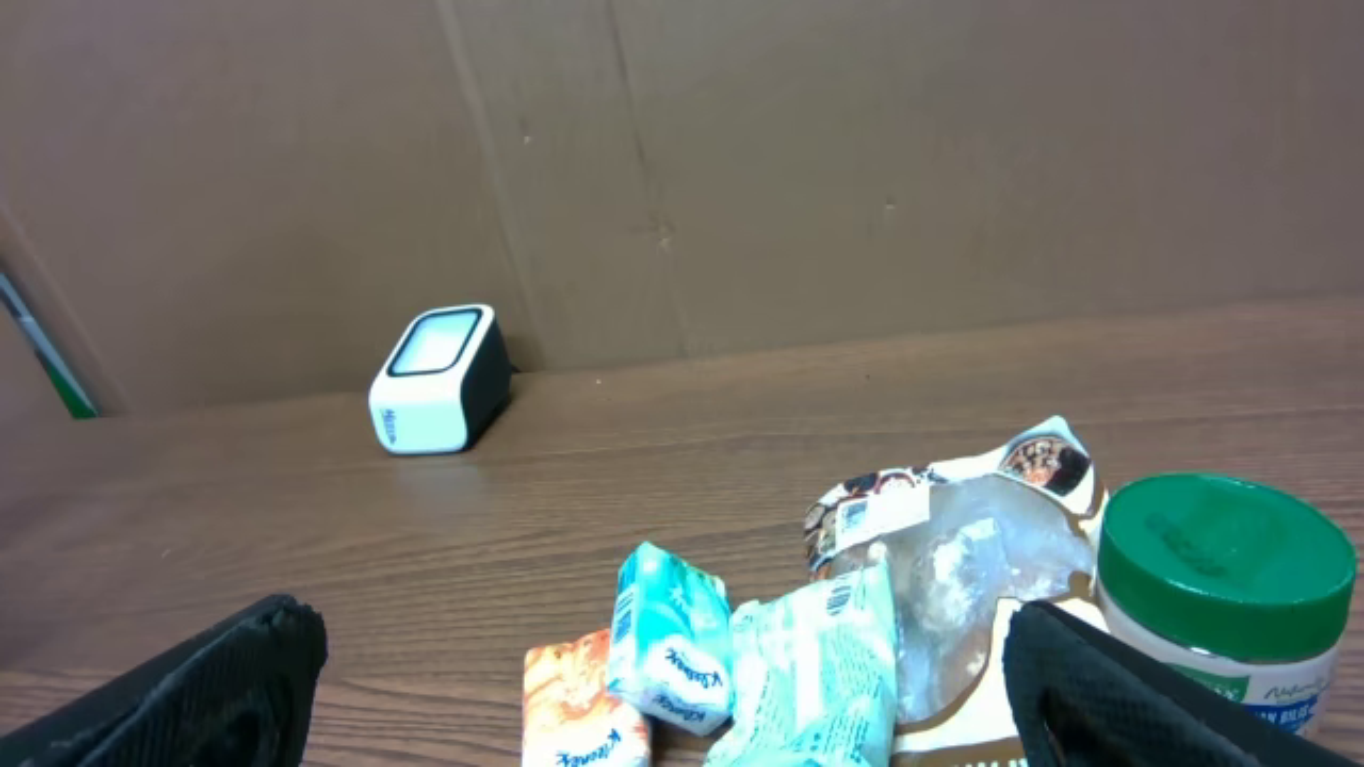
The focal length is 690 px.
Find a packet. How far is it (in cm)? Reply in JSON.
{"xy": [670, 627], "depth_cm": 29.5}
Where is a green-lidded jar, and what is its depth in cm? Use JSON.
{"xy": [1224, 557], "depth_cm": 21.6}
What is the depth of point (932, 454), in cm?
43.8
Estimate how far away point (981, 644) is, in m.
0.263
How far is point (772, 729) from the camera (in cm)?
25.6
